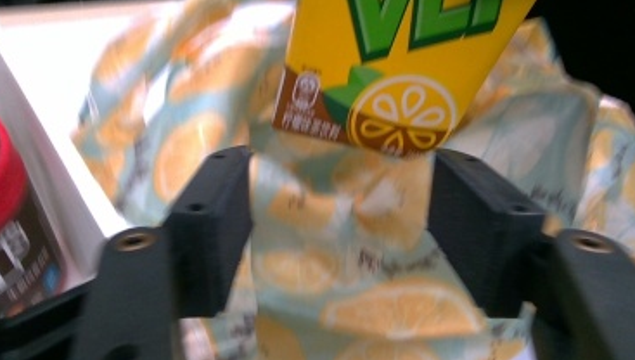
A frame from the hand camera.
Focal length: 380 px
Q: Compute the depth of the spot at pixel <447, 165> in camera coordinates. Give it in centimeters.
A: 9.2cm or so.
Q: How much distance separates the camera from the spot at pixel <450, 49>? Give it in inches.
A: Around 4.4in.
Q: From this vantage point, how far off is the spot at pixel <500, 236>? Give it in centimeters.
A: 7.3cm.
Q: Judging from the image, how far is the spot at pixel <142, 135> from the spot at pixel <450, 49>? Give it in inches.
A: Estimated: 4.2in.
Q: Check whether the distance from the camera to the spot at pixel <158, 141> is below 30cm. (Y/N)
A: Y
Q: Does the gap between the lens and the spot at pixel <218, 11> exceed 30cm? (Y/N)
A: N
